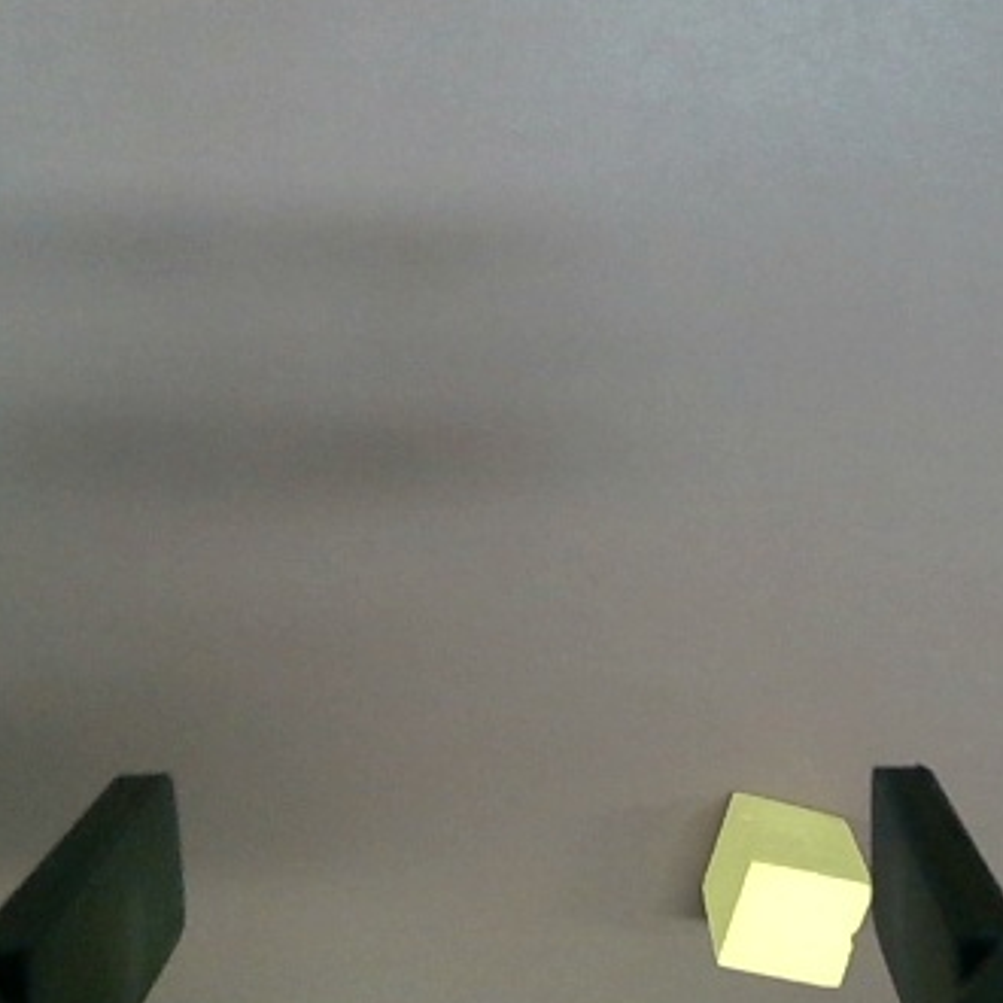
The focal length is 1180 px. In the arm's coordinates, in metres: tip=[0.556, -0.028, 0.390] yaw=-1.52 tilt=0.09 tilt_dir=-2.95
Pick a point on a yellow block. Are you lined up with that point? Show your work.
Yellow block: at (785, 885)
Going straight down, the gripper lands at: (563, 319)
Gap right in the picture ≈ 0.101 m
Gap up in the picture ≈ -0.263 m
Picture right, in the arm's axes = (cos(yaw), sin(yaw)) = (cos(-1.52), sin(-1.52)) = (0.051, -0.999)
Picture up, in the arm's axes = (-sin(yaw), cos(yaw)) = (0.999, 0.051)
Move = gap right * picture right + gap up * picture up = 0.101 * (0.051, -0.999) + (-0.263) * (0.999, 0.051) = (-0.258, -0.114) m
Goal = tip + move = (0.556, -0.028) + (-0.258, -0.114) = (0.298, -0.142) m
Distance to move = sqrt((-0.258)^2 + (-0.114)^2) = 0.282 m
Lined up (within 0.02 m)? 0.282 >= 0.02, so no
